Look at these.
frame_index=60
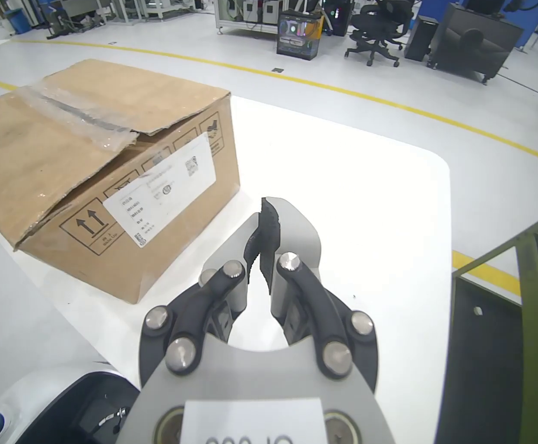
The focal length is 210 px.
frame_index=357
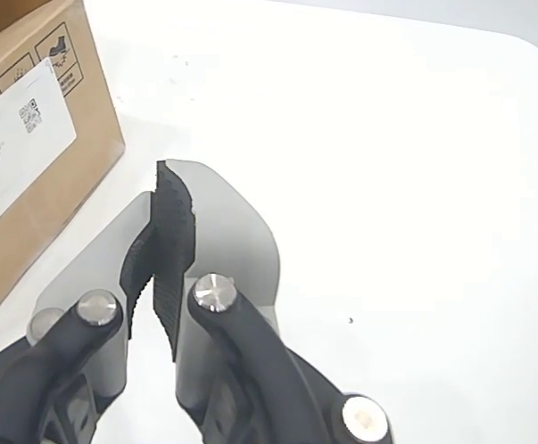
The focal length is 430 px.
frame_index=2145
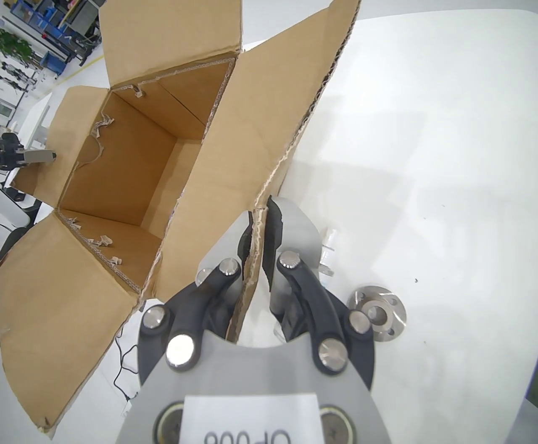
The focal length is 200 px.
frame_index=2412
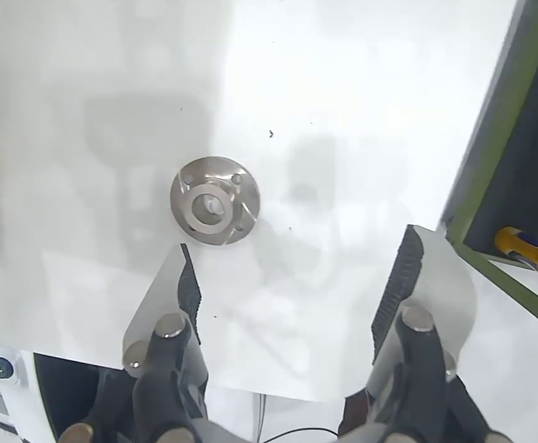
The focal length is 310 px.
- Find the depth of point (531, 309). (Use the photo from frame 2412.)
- The camera's distance to point (531, 309) comes out to 0.421 m.
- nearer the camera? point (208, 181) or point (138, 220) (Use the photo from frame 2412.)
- Of point (208, 181) and point (138, 220), nearest the camera position is point (208, 181).
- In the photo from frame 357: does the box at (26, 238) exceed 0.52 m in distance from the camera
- No.
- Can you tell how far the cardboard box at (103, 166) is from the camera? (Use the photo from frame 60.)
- From the lens, the cardboard box at (103, 166) is about 0.157 m away.
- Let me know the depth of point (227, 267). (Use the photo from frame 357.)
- Seen from the camera, point (227, 267) lies at a depth of 0.101 m.
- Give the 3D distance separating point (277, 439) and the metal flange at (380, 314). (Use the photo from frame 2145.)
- From point (277, 439) to the metal flange at (380, 314) it is 0.193 m.
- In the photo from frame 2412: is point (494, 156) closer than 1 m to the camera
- Yes.
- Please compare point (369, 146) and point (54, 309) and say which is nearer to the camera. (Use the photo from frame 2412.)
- Of point (369, 146) and point (54, 309), the shallower in depth is point (369, 146).
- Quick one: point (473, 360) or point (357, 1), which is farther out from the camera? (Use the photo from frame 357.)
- As for point (357, 1) and point (473, 360), the farther away is point (357, 1).
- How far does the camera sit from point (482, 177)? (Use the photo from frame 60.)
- Point (482, 177) appears at a camera distance of 1.328 m.
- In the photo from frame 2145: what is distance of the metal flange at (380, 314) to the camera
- The image puts the metal flange at (380, 314) at a depth of 0.194 m.
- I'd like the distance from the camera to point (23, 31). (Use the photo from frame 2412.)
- Seen from the camera, point (23, 31) lies at a depth of 0.182 m.
